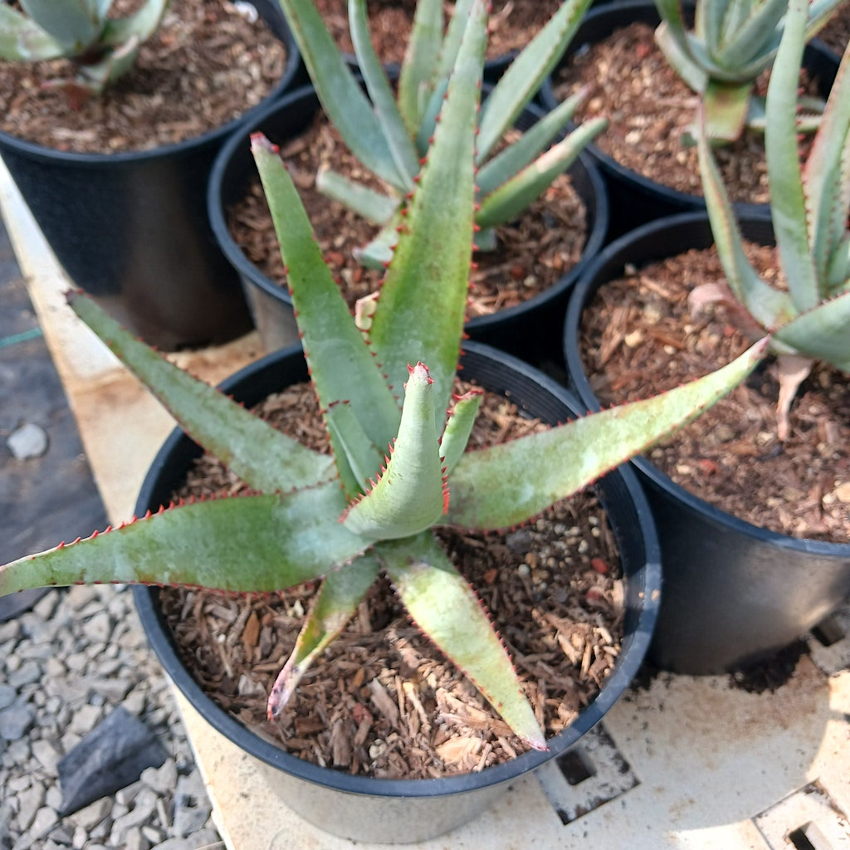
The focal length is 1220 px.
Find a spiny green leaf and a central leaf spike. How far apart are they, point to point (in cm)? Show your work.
Spiny green leaf: pixel (325, 317), depth ≈ 45.2 cm
Central leaf spike: pixel (406, 471), depth ≈ 38.2 cm
Offset across the image ≈ 6.3 cm
Depth offset = 45.2 - 38.2 = 7.0 cm
Total distance = sqrt(offset across the image^2 + depth offset^2) = sqrt(6.3^2 + 7.0^2) = 9.4 cm
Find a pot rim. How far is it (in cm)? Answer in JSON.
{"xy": [438, 784], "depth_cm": 44.2}
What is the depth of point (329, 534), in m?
0.461
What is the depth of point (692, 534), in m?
0.529
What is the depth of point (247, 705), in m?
0.474
